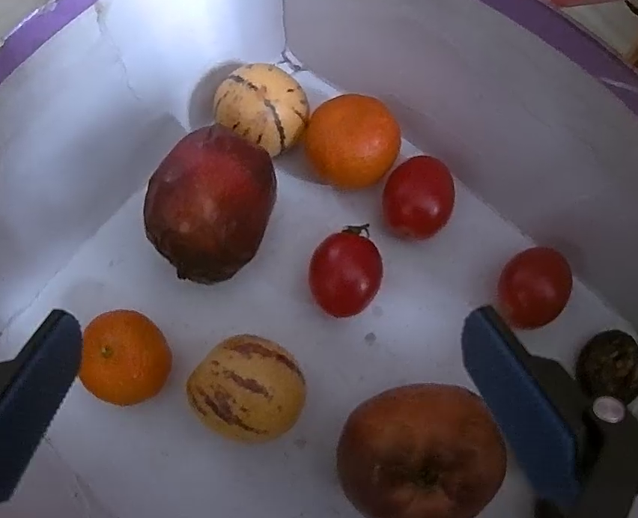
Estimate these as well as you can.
In this image, the depth of the spot at x=100, y=267 is roughly 0.225 m.
From where the picture was taken, the spot at x=51, y=68 is about 0.149 m away.
The camera is separated from the spot at x=90, y=189 by 0.207 m.
The spot at x=90, y=189 and the spot at x=51, y=68 are 0.071 m apart.
